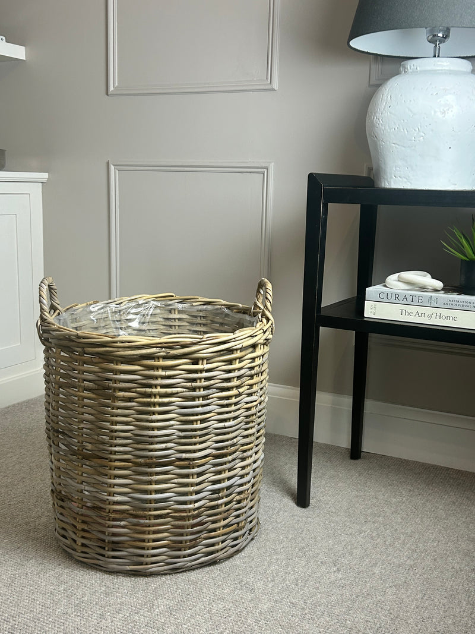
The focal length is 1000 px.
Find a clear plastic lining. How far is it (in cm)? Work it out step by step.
Location: (154, 318)
Endpoints: (56, 318), (257, 320)
Size in the image = sqrt((257 - 56)**2 + (320 - 318)**2) = 201 px
Real size ~ 44.6 cm
Distance = focal length * real size / size in the image = 1000 * 44.6 / 201 = 221.9 cm
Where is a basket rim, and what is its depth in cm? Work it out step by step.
Location: (163, 338)
Endpoints: (38, 323), (272, 321)
Size in the image = sqrt((272 - 38)**2 + (323 - 321)**2) = 234 px
Real size ~ 44.4 cm
Distance = focal length * real size / size in the image = 1000 * 44.4 / 234 = 189.7 cm
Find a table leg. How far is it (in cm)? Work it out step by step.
Location: (307, 413)
Endpoints: (303, 507), (310, 322)
Size in the image = sqrt((310 - 303)**2 + (507 - 322)**2) = 185 px
Real size ~ 40.9 cm
Distance = focal length * real size / size in the image = 1000 * 40.9 / 185 = 221.1 cm
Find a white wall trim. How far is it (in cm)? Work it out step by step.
Location: (189, 167)
Endpoints: (110, 213), (271, 194)
Size in the image = sqrt((271 - 110)**2 + (213 - 194)**2) = 162 px
Real size ~ 44.0 cm
Distance = focal length * real size / size in the image = 1000 * 44.0 / 162 = 271.6 cm
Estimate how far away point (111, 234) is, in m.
2.877
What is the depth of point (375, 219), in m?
2.437
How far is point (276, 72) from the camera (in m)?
2.569
